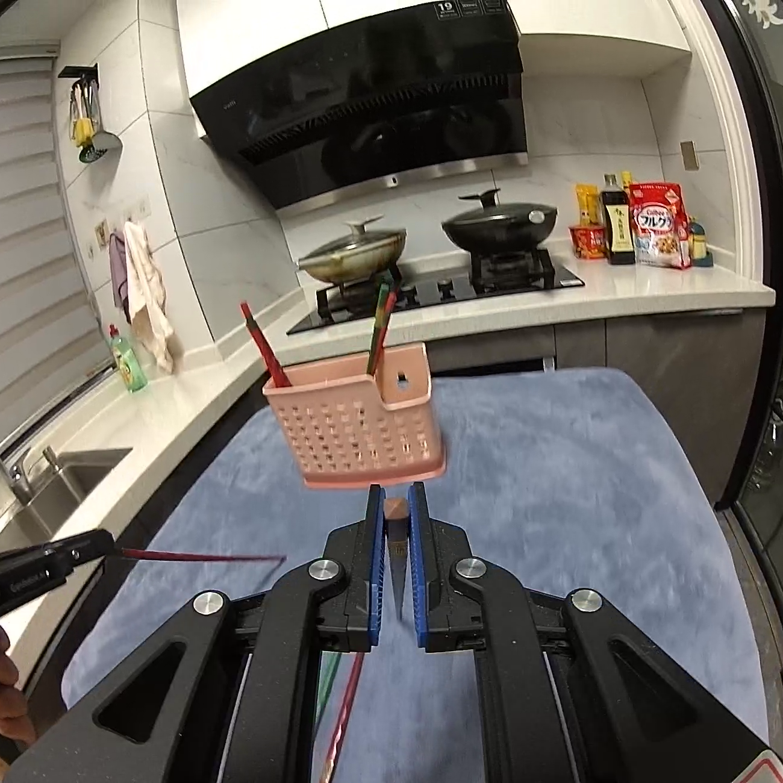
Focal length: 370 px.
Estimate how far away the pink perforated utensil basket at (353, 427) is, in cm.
45.2
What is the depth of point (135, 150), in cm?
62.6
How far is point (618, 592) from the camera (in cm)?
24.7
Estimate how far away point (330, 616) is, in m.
0.067
